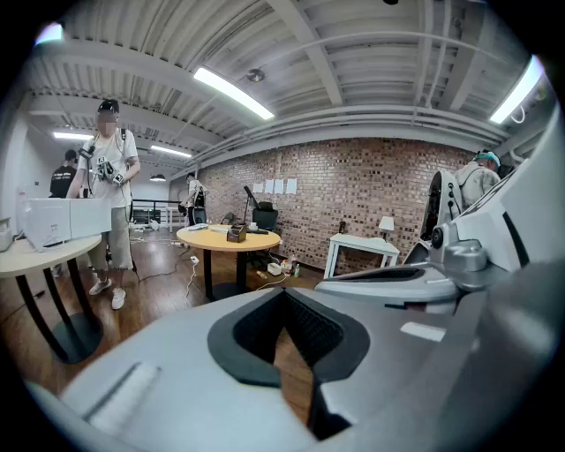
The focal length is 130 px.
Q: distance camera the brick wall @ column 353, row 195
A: 1.95 metres
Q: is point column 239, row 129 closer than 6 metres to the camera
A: yep
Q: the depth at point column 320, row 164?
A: 2.23 metres
